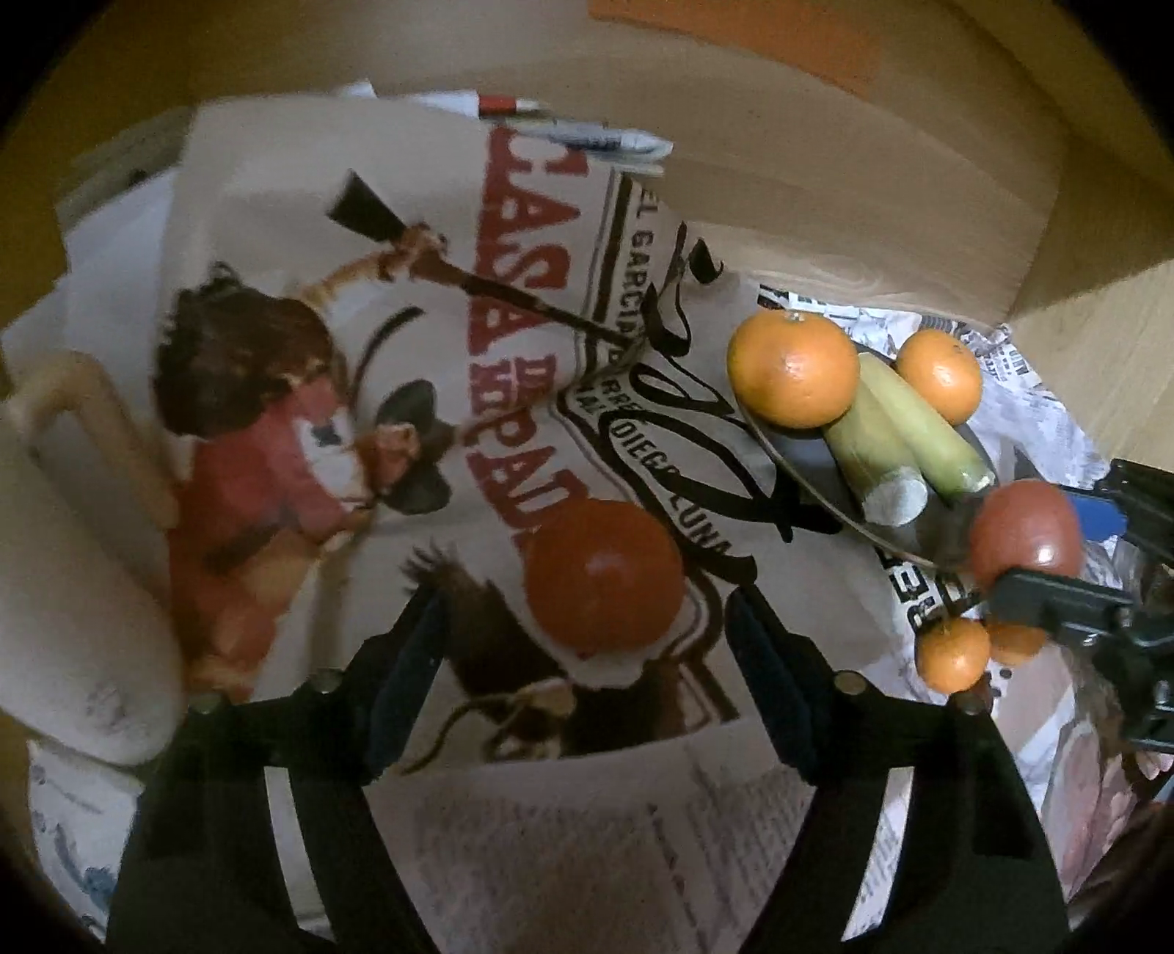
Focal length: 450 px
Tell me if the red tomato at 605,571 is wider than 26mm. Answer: yes
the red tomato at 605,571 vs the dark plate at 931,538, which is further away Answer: dark plate
